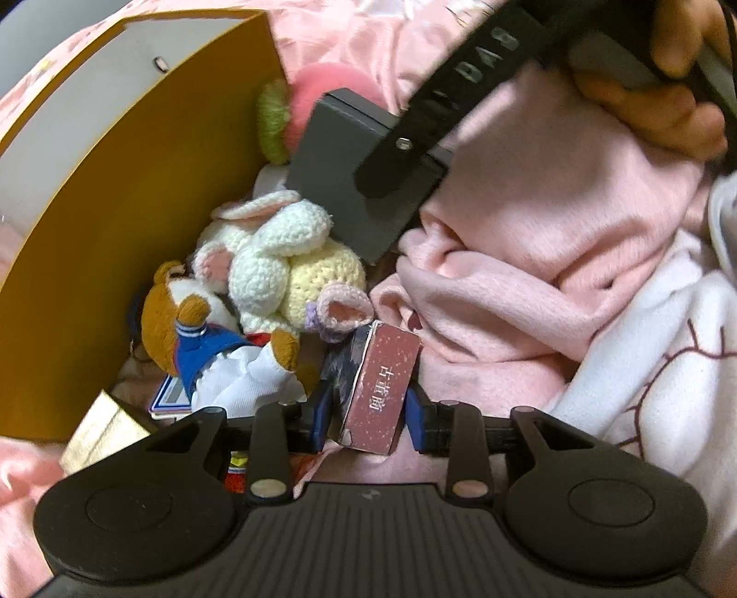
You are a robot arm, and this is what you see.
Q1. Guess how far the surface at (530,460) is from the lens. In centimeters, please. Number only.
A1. 6.7

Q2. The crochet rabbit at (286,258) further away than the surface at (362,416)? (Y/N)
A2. Y

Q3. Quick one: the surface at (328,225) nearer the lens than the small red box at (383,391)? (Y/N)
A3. N

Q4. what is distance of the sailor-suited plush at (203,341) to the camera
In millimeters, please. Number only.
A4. 145

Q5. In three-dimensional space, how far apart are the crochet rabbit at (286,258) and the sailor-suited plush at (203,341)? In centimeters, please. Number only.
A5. 5.9

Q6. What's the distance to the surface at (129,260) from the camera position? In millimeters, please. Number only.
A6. 162

